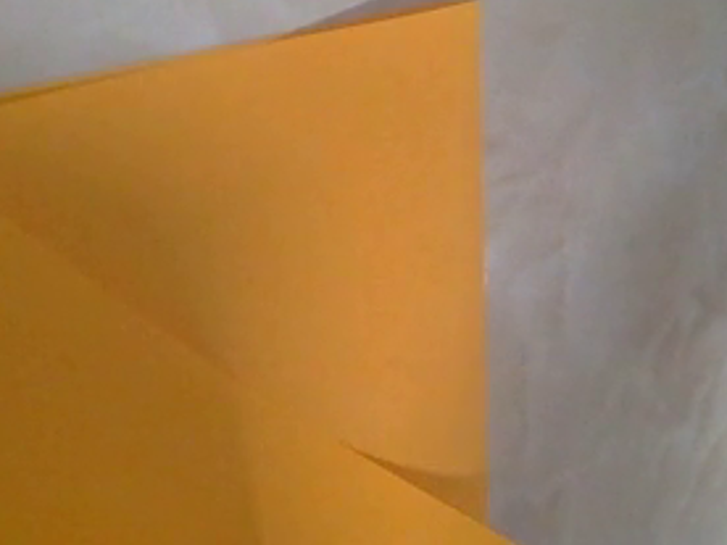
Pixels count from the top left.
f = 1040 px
[request] please estimate depth for the orange paper near 96,309
a: 1 cm
b: 4 cm
c: 2 cm
d: 7 cm
[reply] d
[request] is the spot at pixel 127,101 behind the spot at pixel 422,459 depth-wise
a: Yes
b: No
[reply] b
[request] Checking: how far is the spot at pixel 464,151 from my camera right now?
a: 6 cm
b: 11 cm
[reply] b
